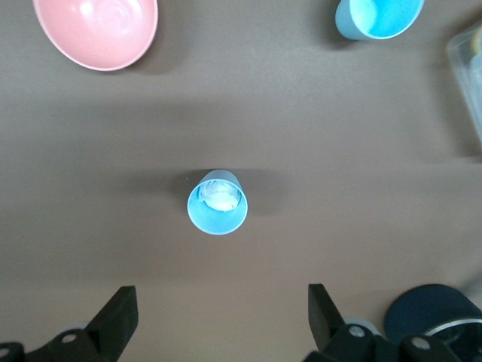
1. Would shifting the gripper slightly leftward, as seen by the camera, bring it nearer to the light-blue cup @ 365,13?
No
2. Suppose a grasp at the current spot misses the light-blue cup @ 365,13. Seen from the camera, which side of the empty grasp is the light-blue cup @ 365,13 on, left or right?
Right
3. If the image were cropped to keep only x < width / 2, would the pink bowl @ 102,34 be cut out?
No
